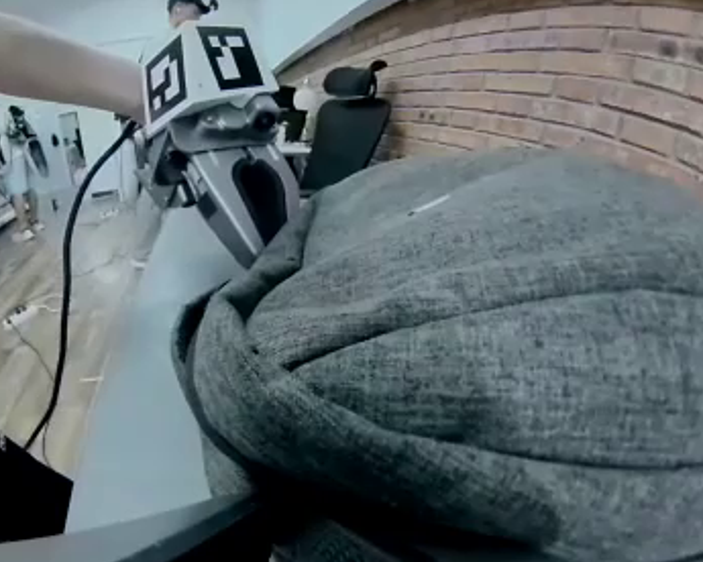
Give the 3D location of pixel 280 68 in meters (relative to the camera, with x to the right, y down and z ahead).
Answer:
(-0.576, -2.027, 2.657)

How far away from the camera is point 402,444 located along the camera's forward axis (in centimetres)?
7.0

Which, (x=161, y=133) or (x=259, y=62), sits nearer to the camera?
(x=161, y=133)

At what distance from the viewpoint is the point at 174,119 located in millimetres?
185

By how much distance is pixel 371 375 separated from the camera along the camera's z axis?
0.268 ft

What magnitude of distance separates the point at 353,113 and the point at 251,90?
1222 mm

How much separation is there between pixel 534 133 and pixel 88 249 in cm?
296.4

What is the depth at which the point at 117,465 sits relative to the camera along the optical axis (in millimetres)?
108

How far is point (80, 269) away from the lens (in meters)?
1.747

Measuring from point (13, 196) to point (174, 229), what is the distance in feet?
13.408

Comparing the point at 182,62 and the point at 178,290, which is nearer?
the point at 182,62

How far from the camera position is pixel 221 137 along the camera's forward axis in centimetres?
21.4

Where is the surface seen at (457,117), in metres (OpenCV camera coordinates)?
(0.347, -0.525, 0.968)

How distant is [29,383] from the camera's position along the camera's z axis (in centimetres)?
83.0

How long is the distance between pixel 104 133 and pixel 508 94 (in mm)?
4343

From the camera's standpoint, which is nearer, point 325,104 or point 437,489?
point 437,489

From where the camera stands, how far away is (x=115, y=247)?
2.117 metres
